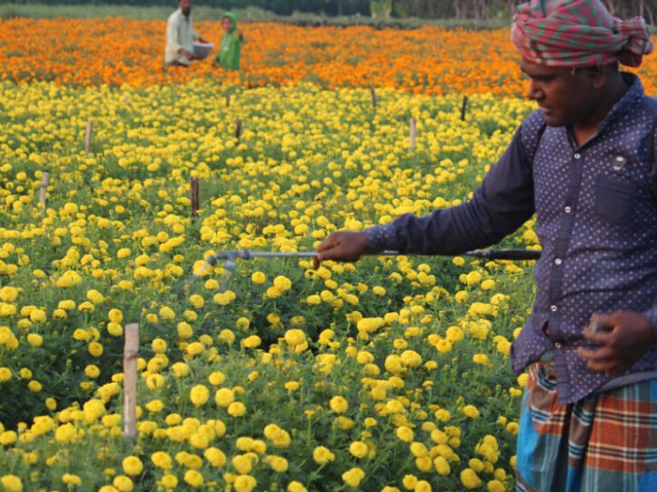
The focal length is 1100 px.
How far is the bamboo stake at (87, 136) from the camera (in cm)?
957.8
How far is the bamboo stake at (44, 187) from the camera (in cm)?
710.2
